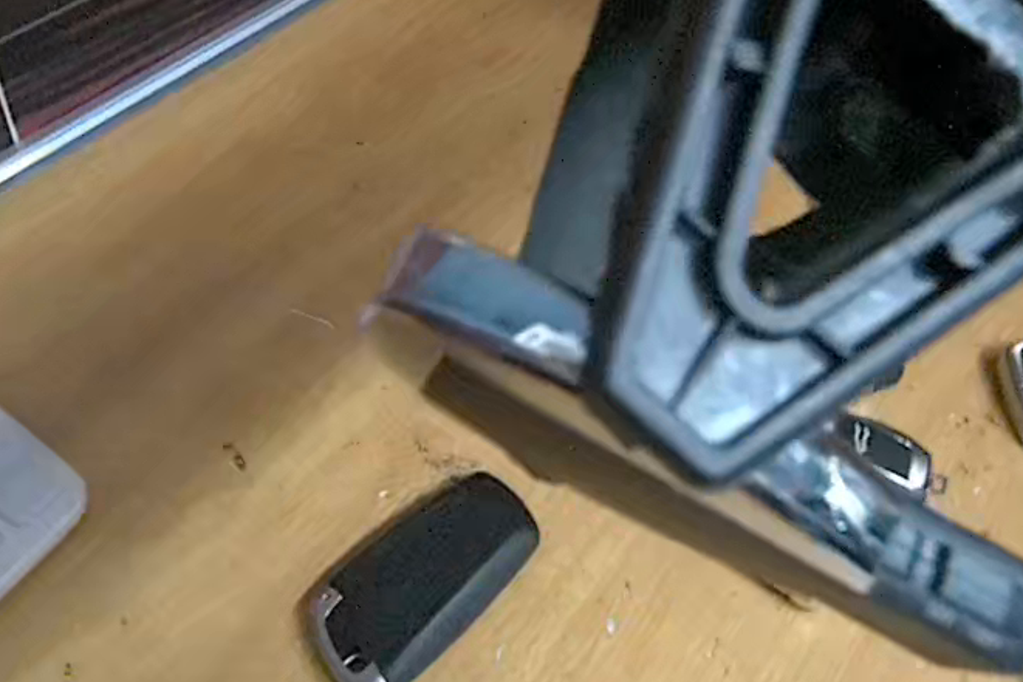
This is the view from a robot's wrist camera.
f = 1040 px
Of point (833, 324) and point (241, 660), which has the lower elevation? Point (241, 660).
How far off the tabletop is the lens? 32.2 cm.
